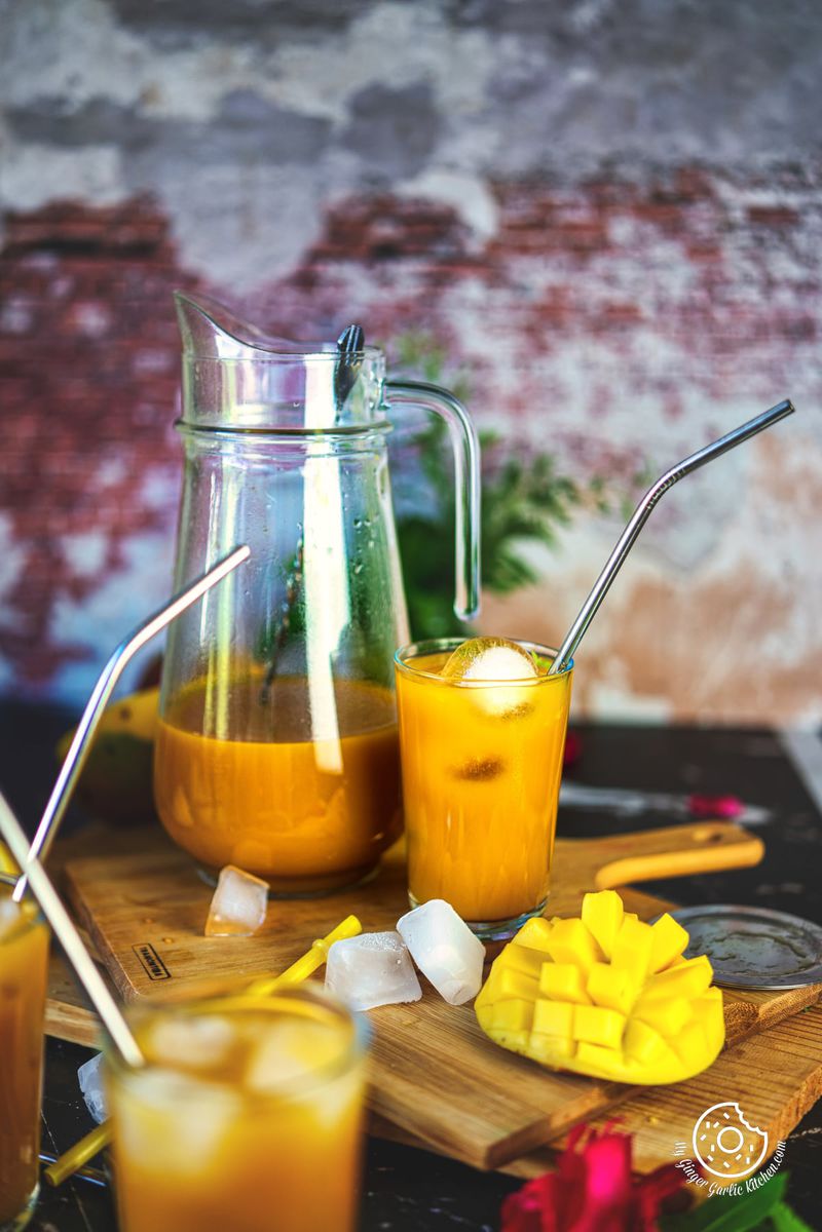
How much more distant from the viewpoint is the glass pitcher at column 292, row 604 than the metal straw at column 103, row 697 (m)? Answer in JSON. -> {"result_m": 0.120}
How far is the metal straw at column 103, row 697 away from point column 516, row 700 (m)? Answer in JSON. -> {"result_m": 0.170}
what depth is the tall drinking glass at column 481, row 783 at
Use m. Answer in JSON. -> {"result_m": 0.775}
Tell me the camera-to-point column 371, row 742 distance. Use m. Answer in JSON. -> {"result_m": 0.819}
